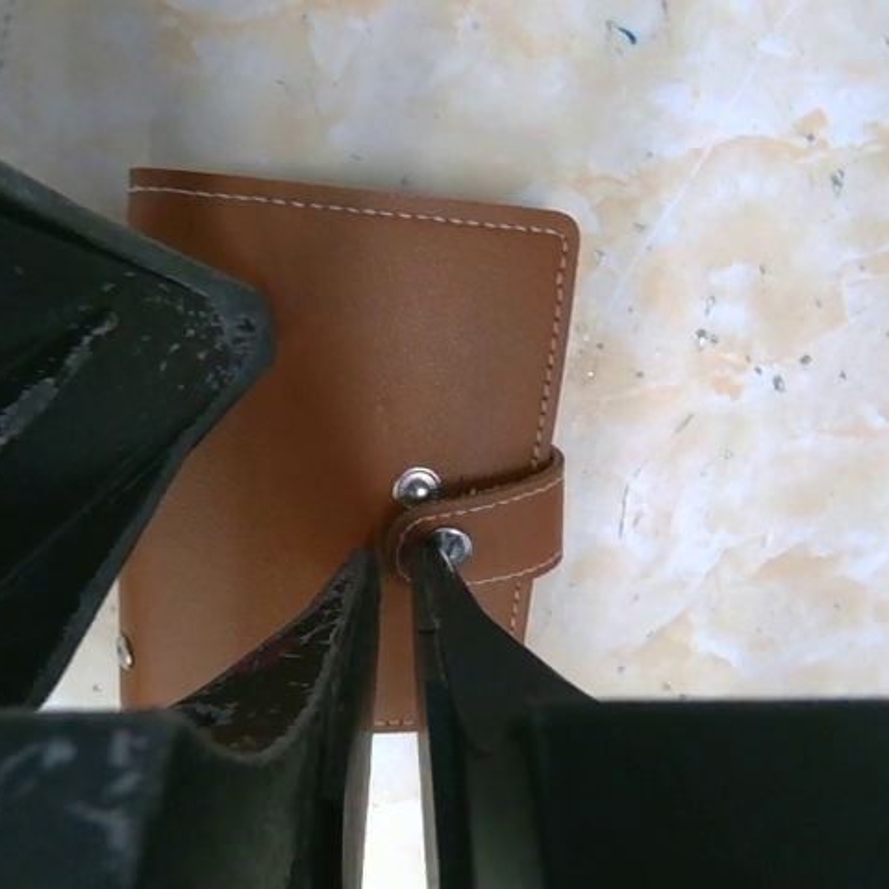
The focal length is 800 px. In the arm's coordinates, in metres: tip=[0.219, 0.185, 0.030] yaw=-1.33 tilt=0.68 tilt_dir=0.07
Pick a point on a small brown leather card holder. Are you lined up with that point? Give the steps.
Small brown leather card holder: pixel (415, 286)
Where the gripper would land if it went straight down: (398, 559)
Gap right in the image ~ 0.003 m
Gap up in the image ~ 0.050 m
Image right, in the arm's axes = (cos(yaw), sin(yaw)) = (cos(-1.33), sin(-1.33)) = (0.238, -0.971)
Image up, in the arm's axes = (-sin(yaw), cos(yaw)) = (0.971, 0.238)
Move = gap right * image right + gap up * image up = 0.003 * (0.238, -0.971) + 0.050 * (0.971, 0.238) = (0.049, 0.009) m
Goal = tip + move = (0.219, 0.185) + (0.049, 0.009) = (0.268, 0.194) m
Length of the move = sqrt(0.049**2 + 0.009**2) = 0.050 m
Lined up (within 0.02 m)? 0.050 >= 0.02, so no
